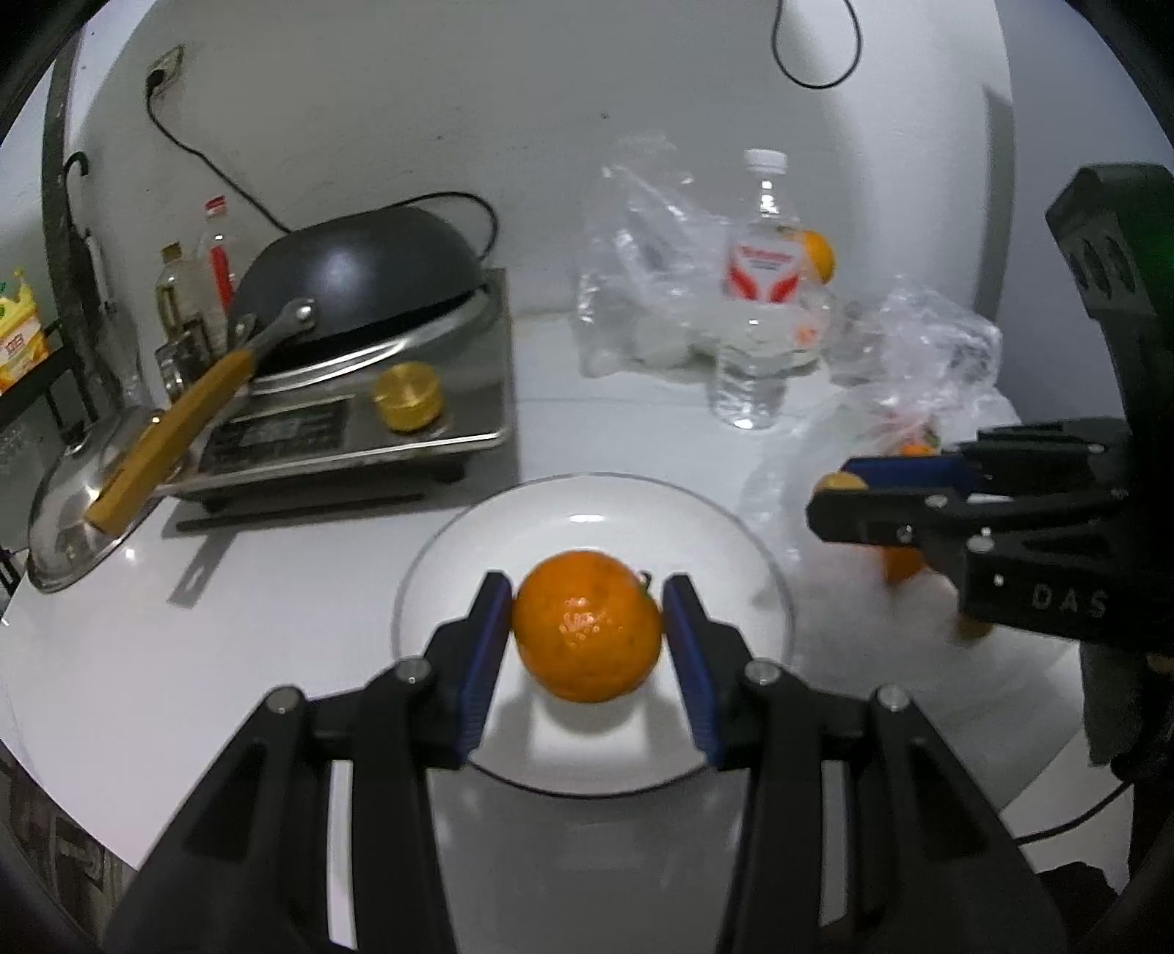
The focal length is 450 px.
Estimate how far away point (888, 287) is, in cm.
64.7
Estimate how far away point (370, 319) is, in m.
0.33
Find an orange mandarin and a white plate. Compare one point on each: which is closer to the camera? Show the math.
Orange mandarin: pixel (587, 624), depth ≈ 10.5 cm
White plate: pixel (455, 557), depth ≈ 22.5 cm
Depths: 10.5 < 22.5
Closer: orange mandarin
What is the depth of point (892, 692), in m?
0.06
